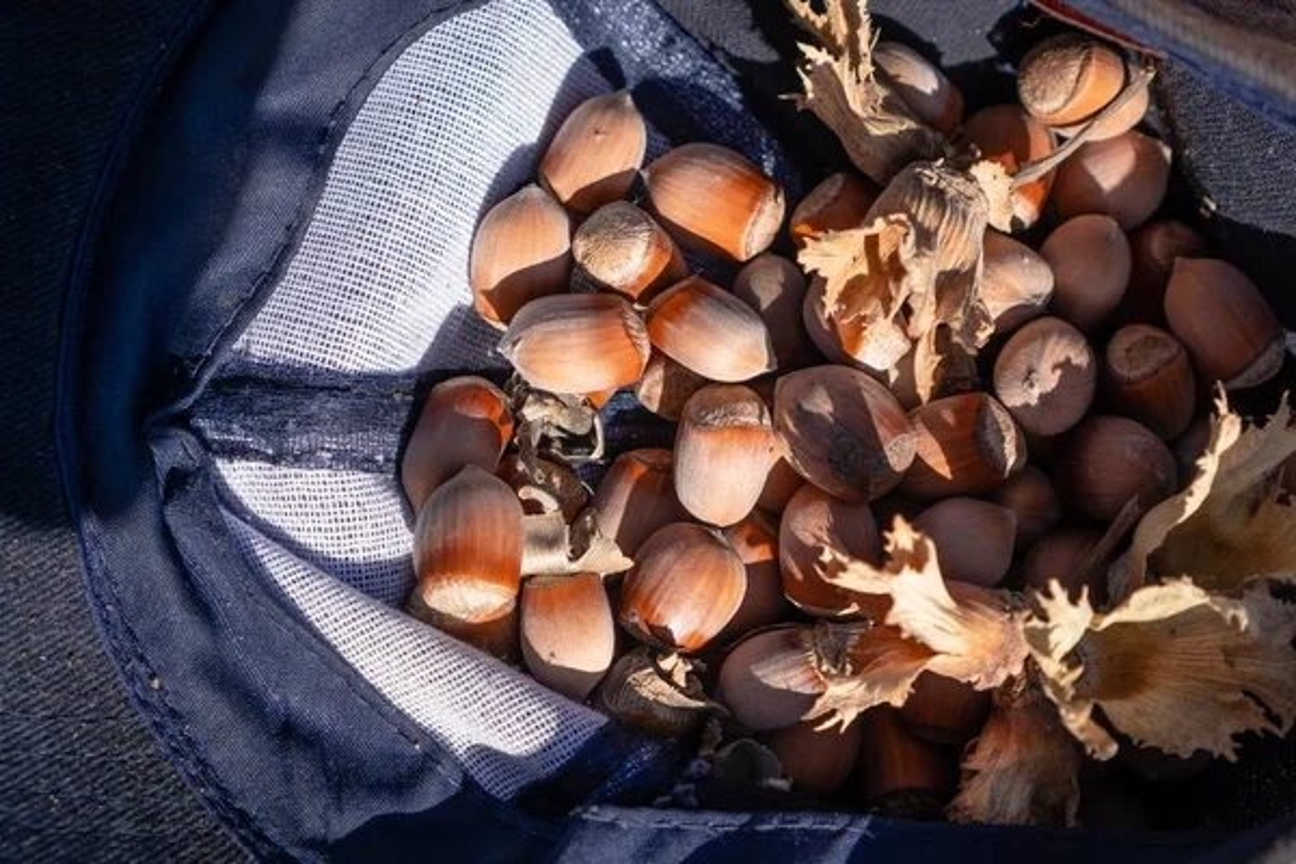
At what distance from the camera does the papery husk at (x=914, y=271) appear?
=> ~24.9 cm
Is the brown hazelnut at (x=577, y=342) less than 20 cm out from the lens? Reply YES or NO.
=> NO
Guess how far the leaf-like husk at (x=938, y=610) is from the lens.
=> ~22.8 cm
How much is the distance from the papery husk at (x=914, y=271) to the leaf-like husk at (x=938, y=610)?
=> ~5.0 cm
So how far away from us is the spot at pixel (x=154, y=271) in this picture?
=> ~23.5 cm
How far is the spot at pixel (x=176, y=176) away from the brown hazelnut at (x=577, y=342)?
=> ~6.0 cm
